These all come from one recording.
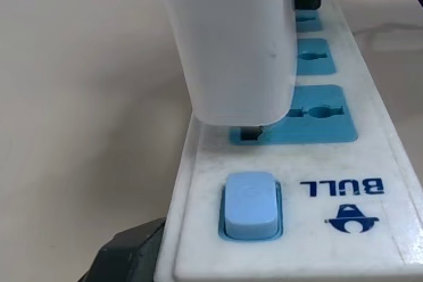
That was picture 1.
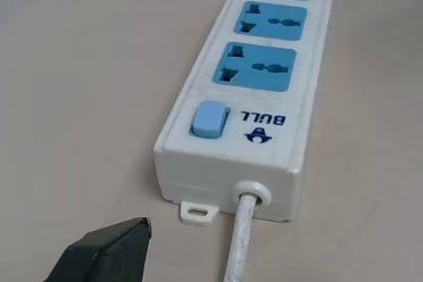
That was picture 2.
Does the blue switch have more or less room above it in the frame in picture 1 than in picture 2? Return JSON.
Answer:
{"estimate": "more"}
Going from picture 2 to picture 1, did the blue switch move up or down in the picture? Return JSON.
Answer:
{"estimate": "down"}
